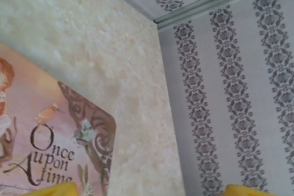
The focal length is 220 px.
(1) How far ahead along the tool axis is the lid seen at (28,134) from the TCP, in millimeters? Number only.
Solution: 113
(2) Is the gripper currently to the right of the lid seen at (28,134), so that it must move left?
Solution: Yes
